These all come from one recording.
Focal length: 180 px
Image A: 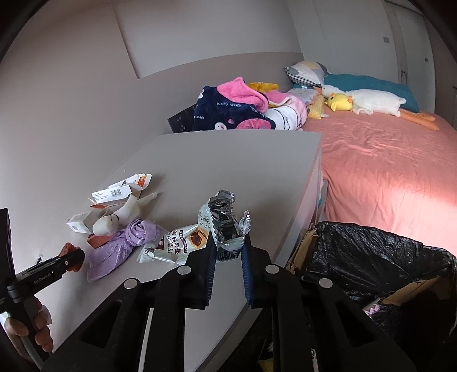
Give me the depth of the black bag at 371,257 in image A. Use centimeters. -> 19.9 cm
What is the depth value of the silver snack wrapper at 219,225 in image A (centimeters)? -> 11.0 cm
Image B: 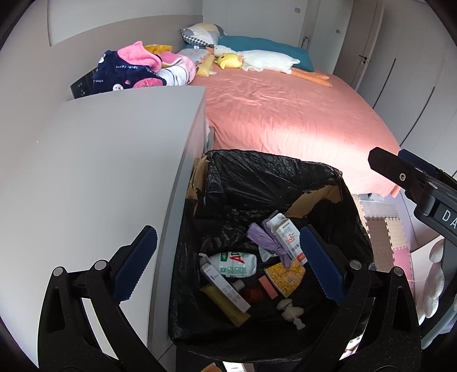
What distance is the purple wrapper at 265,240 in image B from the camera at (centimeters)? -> 41.2 cm
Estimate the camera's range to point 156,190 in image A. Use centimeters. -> 27.7 cm
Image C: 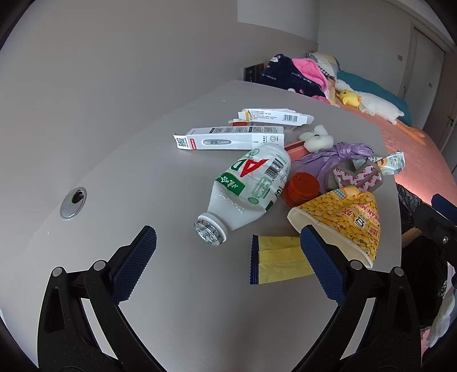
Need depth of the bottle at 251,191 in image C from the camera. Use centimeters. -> 18.2 cm
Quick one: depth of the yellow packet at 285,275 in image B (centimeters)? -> 37.5 cm
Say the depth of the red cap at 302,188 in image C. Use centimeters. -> 18.0 cm
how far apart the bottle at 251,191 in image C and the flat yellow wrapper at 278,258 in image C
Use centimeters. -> 7.3 cm
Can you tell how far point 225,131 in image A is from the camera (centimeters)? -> 38.5 cm
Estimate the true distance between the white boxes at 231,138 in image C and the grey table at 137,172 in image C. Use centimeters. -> 15.0 cm
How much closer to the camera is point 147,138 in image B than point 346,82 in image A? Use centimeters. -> 85.0 cm
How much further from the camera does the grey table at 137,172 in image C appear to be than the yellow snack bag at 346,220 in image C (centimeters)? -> 10.9 cm
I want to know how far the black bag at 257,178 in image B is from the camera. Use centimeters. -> 39.0 cm
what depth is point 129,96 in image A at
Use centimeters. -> 42.1 cm
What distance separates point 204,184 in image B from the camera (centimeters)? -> 37.3 cm
